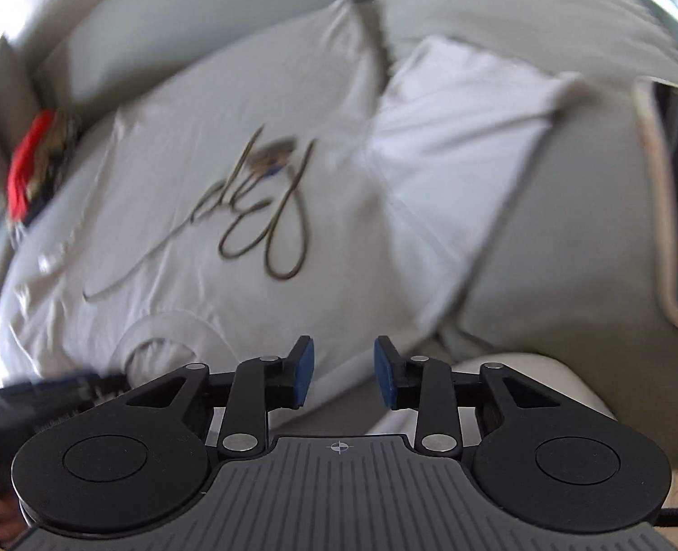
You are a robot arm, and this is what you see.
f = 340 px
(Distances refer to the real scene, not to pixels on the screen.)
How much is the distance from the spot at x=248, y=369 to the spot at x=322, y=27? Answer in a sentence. The spot at x=248, y=369 and the spot at x=322, y=27 sit about 50.2 cm from each other.
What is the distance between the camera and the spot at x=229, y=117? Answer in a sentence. Relative to the camera, the spot at x=229, y=117 sits at a depth of 35.7 cm.
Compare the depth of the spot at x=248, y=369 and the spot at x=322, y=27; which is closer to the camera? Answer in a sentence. The spot at x=248, y=369 and the spot at x=322, y=27 differ in depth, and the closer of them is the spot at x=248, y=369.
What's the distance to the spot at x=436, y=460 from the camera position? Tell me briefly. The spot at x=436, y=460 is at a depth of 5.2 cm.
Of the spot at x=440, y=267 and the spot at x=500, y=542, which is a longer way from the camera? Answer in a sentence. Given the spot at x=440, y=267 and the spot at x=500, y=542, the farther one from the lens is the spot at x=440, y=267.
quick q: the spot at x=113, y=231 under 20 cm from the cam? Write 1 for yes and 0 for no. 0
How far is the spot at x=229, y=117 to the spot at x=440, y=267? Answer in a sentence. As the crow flies, the spot at x=229, y=117 to the spot at x=440, y=267 is 30.6 cm.
